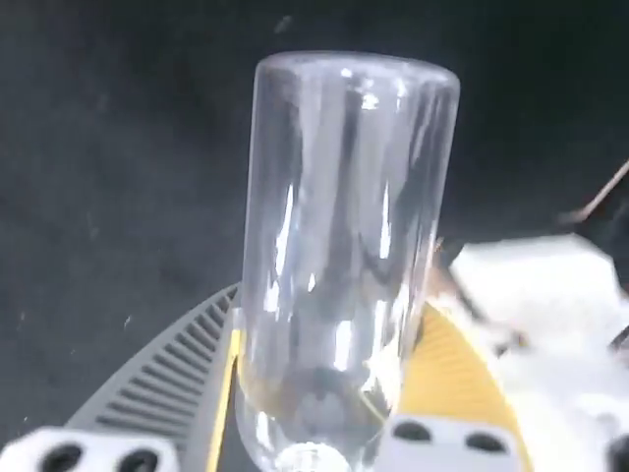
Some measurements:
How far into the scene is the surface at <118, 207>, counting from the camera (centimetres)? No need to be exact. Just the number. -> 16
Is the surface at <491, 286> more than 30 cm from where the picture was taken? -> nope
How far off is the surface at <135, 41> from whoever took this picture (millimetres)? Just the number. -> 138
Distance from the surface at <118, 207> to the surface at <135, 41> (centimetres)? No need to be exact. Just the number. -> 6
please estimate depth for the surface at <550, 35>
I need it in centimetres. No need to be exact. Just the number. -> 15
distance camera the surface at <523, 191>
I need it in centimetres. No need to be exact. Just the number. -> 17
